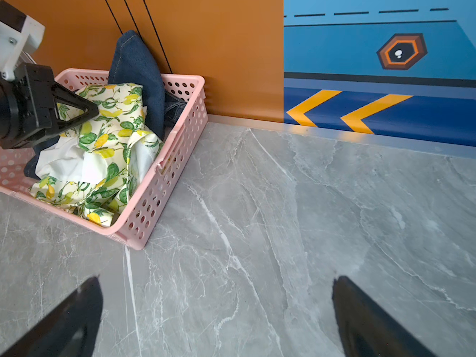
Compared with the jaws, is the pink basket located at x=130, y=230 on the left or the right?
left
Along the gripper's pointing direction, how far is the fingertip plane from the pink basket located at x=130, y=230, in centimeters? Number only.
15
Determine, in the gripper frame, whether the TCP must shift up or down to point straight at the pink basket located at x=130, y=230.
down
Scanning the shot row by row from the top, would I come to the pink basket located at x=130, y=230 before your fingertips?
yes
